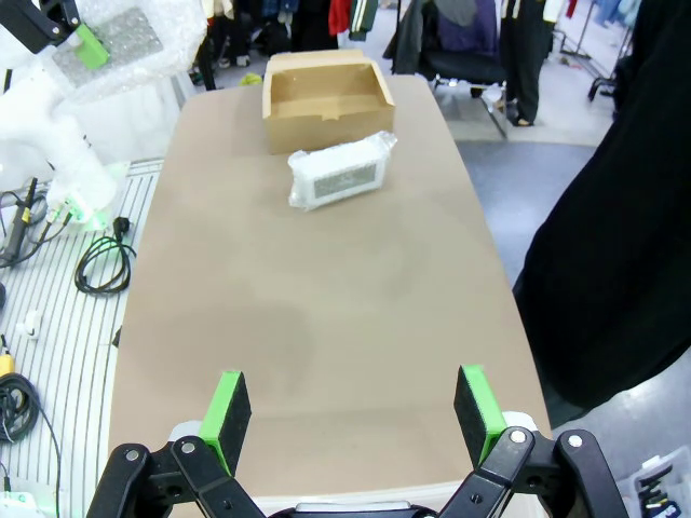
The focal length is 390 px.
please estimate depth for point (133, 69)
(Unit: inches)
8.9 in

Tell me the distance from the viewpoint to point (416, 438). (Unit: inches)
17.7 in

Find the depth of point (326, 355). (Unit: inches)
20.2 in

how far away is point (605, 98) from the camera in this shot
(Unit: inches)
102.6 in

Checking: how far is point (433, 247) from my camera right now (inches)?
24.0 in

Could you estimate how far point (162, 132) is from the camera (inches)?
73.3 in

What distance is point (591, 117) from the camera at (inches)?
95.4 in

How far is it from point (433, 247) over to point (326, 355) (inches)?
9.5 in

